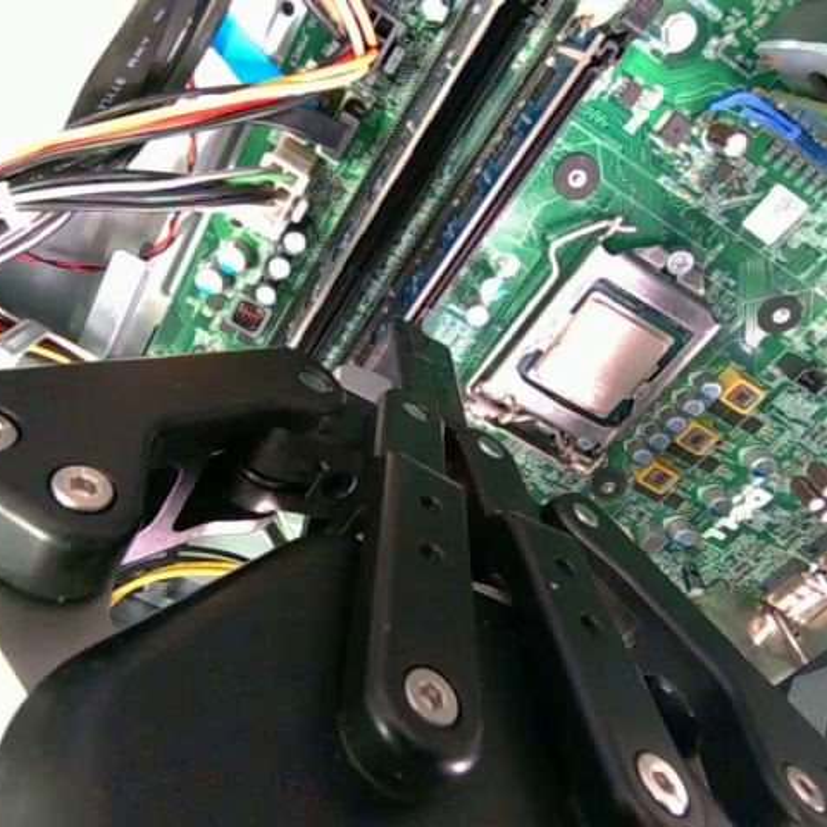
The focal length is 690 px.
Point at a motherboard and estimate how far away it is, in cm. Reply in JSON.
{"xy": [653, 248], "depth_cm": 18.6}
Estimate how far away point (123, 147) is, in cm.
13.7
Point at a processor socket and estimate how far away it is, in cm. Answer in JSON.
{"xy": [598, 348], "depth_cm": 20.0}
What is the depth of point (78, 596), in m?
0.074
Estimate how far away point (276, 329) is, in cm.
20.2
